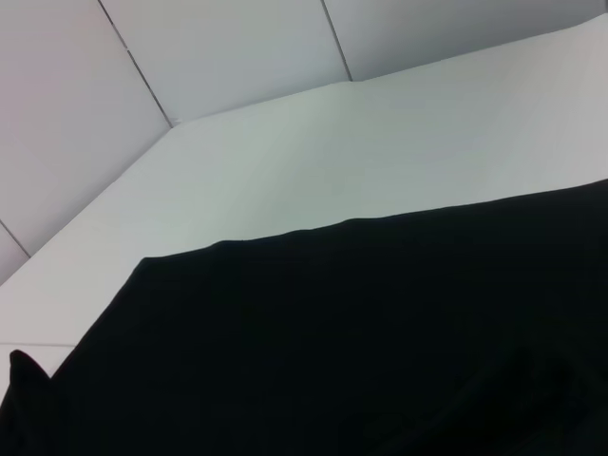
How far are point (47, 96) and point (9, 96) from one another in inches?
2.44

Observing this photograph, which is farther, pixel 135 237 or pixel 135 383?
pixel 135 237

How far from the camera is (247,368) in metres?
0.465

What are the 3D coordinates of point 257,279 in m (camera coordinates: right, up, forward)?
(-0.051, -0.050, 0.562)

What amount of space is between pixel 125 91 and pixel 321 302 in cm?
72.3

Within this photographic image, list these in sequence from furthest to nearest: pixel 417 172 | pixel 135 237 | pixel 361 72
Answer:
pixel 361 72, pixel 135 237, pixel 417 172

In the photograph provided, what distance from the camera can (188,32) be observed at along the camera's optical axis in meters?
0.986

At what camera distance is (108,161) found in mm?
1024

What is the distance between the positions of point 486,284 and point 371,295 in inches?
3.68

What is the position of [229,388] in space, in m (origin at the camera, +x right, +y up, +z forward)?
(-0.063, -0.125, 0.454)

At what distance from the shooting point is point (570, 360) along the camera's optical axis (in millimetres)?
354

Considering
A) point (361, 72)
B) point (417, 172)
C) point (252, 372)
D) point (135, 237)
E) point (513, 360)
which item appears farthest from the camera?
point (361, 72)

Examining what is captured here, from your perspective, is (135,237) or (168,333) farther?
(135,237)

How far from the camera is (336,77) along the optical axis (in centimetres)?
95.6

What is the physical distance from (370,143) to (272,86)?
13.37 inches

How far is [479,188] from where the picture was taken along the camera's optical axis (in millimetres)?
555

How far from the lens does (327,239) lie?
1.897 ft

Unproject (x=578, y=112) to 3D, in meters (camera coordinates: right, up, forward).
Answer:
(0.275, 0.120, 0.596)

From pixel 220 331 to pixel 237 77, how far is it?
61.5cm

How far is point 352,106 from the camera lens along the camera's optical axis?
86.2 centimetres

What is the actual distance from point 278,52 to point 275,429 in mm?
704

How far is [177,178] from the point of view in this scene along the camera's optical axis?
91.1 cm
